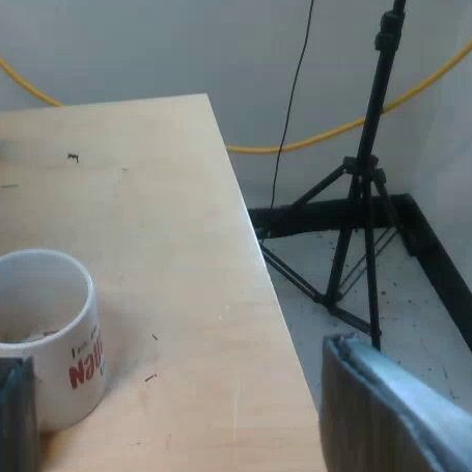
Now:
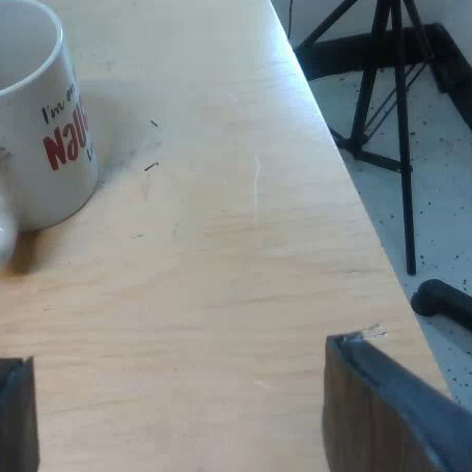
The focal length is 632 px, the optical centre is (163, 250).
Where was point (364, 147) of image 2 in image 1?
[339, 304]
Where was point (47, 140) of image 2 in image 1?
[72, 369]
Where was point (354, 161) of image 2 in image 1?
[329, 316]
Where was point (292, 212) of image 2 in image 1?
[265, 431]
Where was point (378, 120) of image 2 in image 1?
[352, 279]
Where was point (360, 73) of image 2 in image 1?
[337, 232]
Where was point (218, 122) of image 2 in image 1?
[207, 340]
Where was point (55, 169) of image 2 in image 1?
[74, 388]
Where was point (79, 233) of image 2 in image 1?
[87, 438]
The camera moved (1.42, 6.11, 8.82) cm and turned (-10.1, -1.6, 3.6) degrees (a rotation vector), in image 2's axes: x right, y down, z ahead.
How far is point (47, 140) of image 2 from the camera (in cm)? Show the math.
Match in image 1: (72, 369)
Lens distortion: small
Corrected for the turn = (72, 369) rotated by (10.1, 1.6, -3.6) degrees = (95, 261)
Parallax in y = 261 - 140 = 121 px
Pixels from centre = 261 - 250 = 11 px
Depth = (focal length * move down - pixels from centre * move ahead) / parallax = (632 * 6.11 - 11 * 8.82) / 121 = (3861.52 - 97.02) / 121 = 3764.5 / 121 = 31.1 cm
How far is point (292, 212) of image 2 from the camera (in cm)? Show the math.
Match in image 1: (265, 431)
Lens distortion: small
Corrected for the turn = (265, 431) rotated by (10.1, 1.6, -3.6) degrees = (287, 309)
Parallax in y = 309 - 212 = 97 px
Pixels from centre = 309 - 250 = 59 px
Depth = (focal length * move down - pixels from centre * move ahead) / parallax = (632 * 6.11 - 59 * 8.82) / 97 = (3861.52 - 520.38) / 97 = 3341.14 / 97 = 34.4 cm
